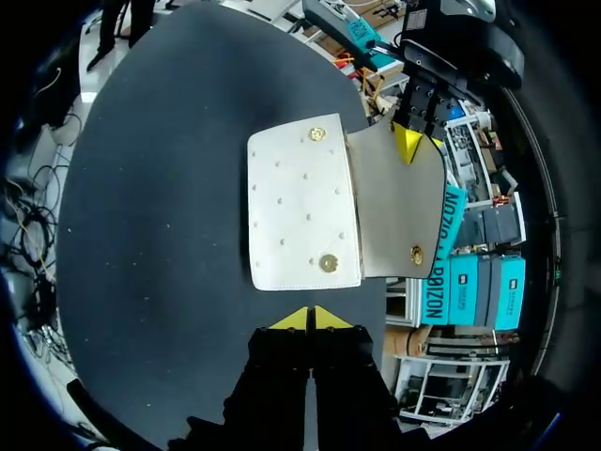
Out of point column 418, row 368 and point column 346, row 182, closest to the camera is point column 346, row 182.
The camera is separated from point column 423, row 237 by 16 centimeters.
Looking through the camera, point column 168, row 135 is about 19 centimeters away.
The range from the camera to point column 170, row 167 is 19 centimeters.
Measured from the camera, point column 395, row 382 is 238 centimeters away.
